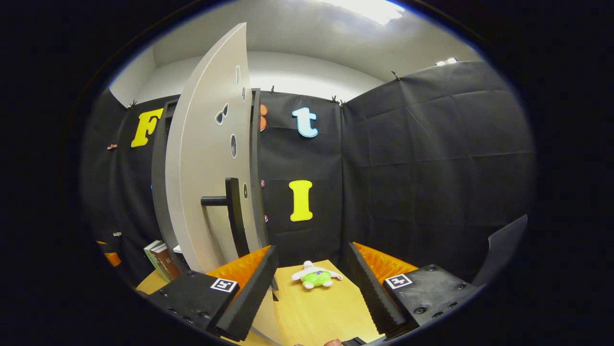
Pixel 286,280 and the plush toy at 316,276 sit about 0.189m from each other.
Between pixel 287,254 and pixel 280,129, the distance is 1.085m.
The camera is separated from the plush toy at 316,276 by 0.603m.
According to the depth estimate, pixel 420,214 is 0.658m from the camera.
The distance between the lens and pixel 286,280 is 0.652m.
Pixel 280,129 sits 1.088m from the camera.
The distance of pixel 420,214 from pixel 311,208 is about 0.772m.
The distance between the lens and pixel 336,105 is 1.342m.
